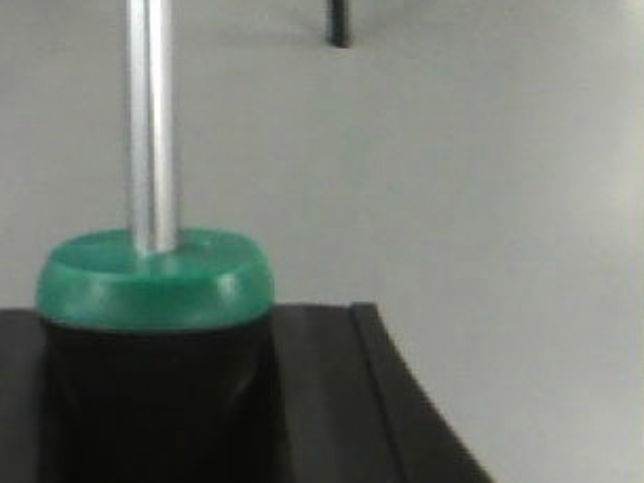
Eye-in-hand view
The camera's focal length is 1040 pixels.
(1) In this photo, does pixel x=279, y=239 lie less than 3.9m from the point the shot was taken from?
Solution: Yep
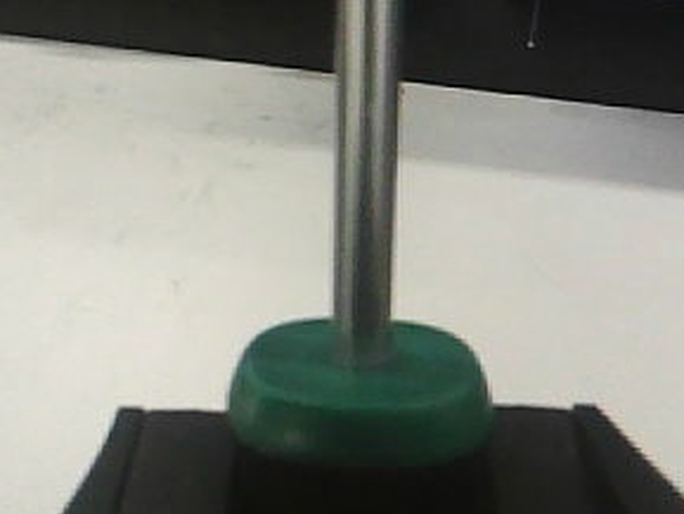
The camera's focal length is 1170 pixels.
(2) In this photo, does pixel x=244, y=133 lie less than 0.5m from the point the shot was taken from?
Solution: Nope
